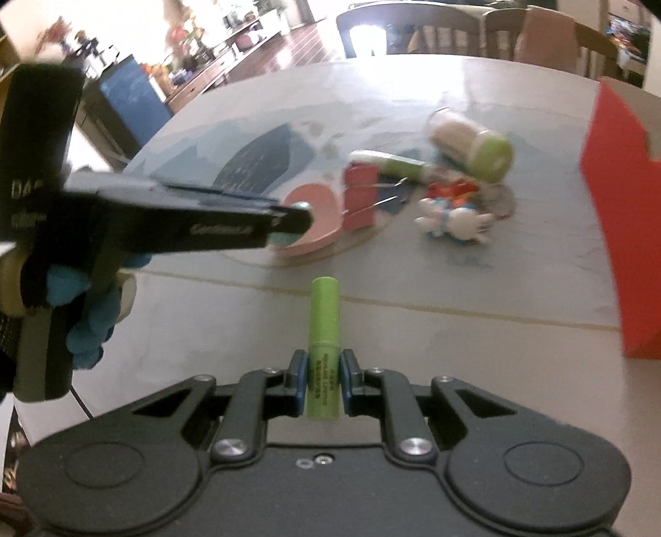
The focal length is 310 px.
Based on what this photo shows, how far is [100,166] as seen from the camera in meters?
1.540

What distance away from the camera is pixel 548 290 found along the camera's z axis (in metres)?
0.182

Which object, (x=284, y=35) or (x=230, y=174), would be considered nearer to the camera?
(x=230, y=174)

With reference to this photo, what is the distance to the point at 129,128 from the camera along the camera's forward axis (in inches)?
66.23

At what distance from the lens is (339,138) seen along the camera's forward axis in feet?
1.091

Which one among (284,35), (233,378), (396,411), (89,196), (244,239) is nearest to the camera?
(396,411)

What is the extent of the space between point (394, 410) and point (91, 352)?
16.1 cm

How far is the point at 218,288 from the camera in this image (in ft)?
0.848

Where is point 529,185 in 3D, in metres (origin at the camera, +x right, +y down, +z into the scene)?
(0.178, -0.076, 0.234)

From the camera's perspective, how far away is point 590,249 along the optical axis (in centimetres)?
18.7

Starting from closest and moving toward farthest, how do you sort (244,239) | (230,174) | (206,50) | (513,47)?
(244,239), (230,174), (513,47), (206,50)

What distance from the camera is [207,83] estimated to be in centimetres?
232.9

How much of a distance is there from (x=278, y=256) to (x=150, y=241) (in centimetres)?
15.3

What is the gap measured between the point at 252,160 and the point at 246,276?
0.169 metres

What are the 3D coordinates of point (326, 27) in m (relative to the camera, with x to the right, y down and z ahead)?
(-0.042, -3.203, 3.264)

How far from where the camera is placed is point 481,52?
2.213 ft

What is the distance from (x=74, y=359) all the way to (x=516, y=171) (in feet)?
1.199

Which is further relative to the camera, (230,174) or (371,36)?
(371,36)

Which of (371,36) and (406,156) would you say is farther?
(371,36)

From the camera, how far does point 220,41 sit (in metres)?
2.464

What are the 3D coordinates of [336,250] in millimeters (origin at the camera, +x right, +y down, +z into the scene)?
(5, -14, 247)

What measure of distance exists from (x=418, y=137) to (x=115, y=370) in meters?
0.387

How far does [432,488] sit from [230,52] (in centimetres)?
352.1
